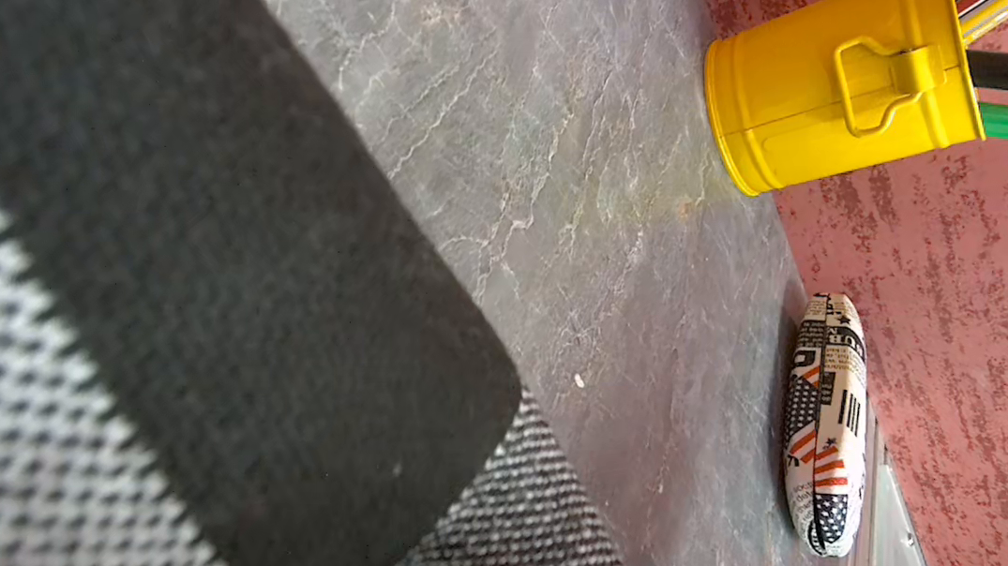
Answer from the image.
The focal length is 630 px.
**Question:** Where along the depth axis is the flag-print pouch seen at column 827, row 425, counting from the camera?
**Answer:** The camera is 33.7 cm from the flag-print pouch seen at column 827, row 425.

